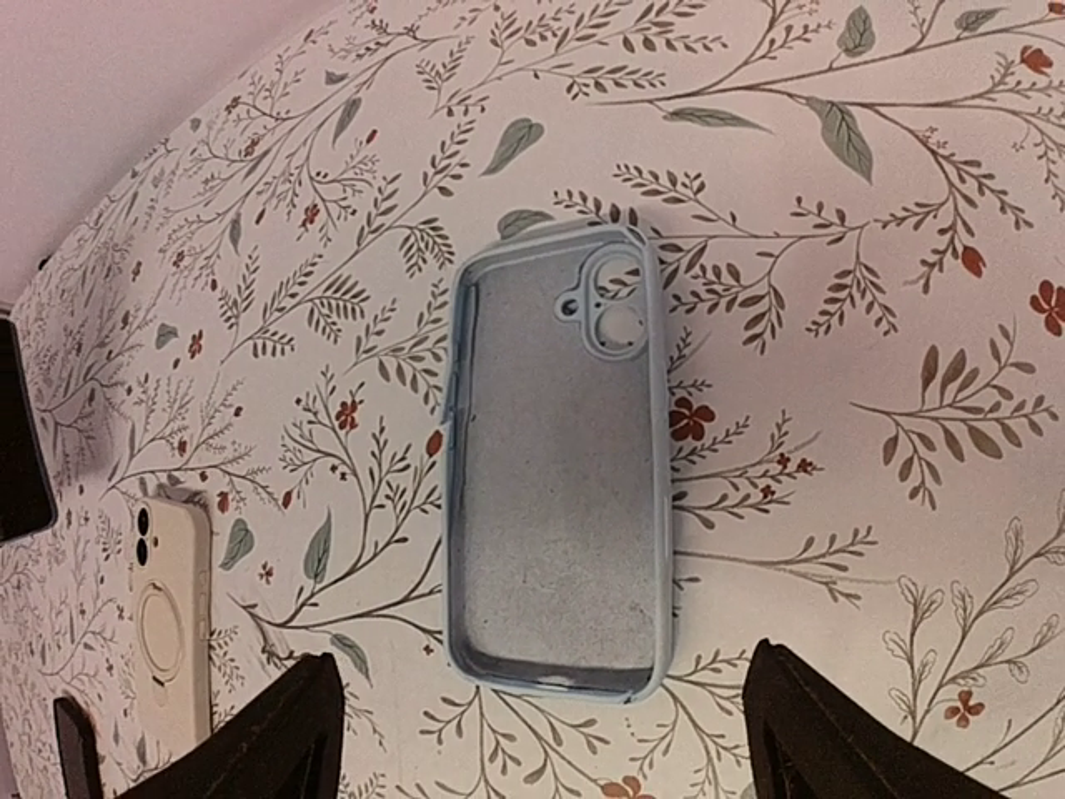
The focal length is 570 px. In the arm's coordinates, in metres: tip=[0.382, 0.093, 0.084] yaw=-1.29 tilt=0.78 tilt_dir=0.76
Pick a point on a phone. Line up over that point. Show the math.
Phone: at (172, 550)
Where the gripper would land: (647, 619)
Gap right in the picture ≈ -0.246 m
Gap up in the picture ≈ 0.013 m
Picture right, in the arm's axes = (cos(yaw), sin(yaw)) = (cos(-1.29), sin(-1.29)) = (0.277, -0.961)
Picture up, in the arm's axes = (-sin(yaw), cos(yaw)) = (0.961, 0.277)
Move = gap right * picture right + gap up * picture up = -0.246 * (0.277, -0.961) + 0.013 * (0.961, 0.277) = (-0.056, 0.240) m
Target = tip + move = (0.382, 0.093) + (-0.056, 0.240) = (0.326, 0.333) m
Length of the move = sqrt((-0.056)^2 + 0.240^2) = 0.246 m
Lined up already (within 0.02 m)? 0.246 >= 0.02, so no
